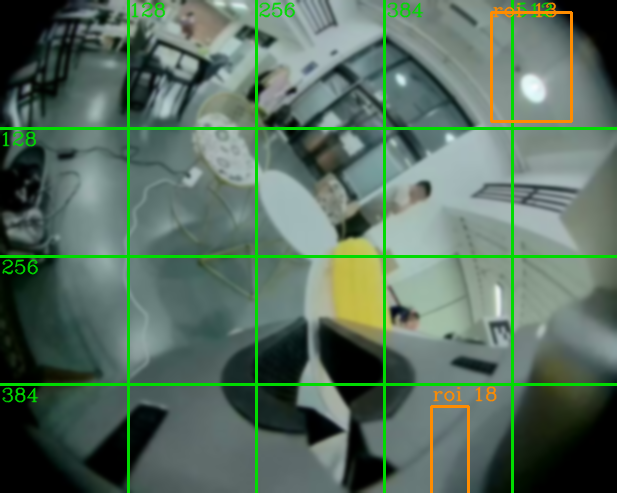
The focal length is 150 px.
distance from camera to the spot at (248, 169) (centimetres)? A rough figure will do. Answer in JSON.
{"result_cm": 80}
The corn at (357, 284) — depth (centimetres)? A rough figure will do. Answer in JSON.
{"result_cm": 13}
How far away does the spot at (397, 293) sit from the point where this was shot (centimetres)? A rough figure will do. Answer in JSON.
{"result_cm": 384}
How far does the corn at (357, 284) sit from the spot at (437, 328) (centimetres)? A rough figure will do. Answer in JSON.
{"result_cm": 612}
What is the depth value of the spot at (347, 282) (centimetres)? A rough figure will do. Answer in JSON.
{"result_cm": 13}
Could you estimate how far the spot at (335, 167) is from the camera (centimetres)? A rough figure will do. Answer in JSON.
{"result_cm": 366}
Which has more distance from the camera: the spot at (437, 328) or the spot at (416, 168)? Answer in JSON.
{"result": "spot at (437, 328)"}
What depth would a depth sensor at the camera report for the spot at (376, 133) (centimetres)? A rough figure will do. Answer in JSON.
{"result_cm": 306}
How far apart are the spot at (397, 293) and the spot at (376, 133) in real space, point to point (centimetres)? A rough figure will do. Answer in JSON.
{"result_cm": 436}
